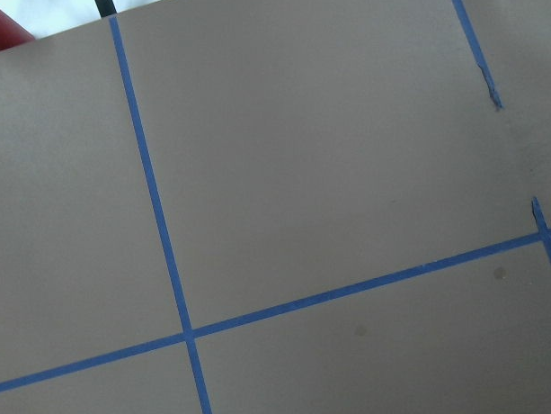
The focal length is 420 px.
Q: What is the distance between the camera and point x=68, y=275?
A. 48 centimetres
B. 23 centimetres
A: A
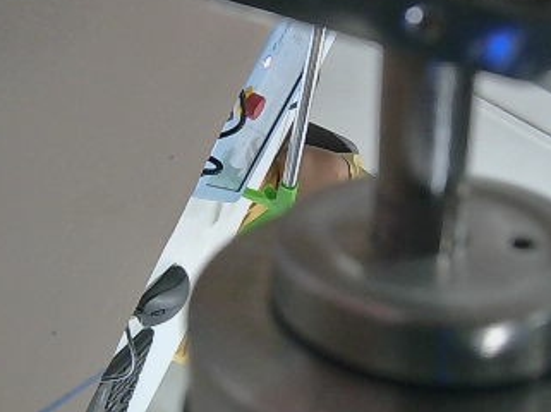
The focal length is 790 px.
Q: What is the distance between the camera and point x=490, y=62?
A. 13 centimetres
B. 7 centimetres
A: A
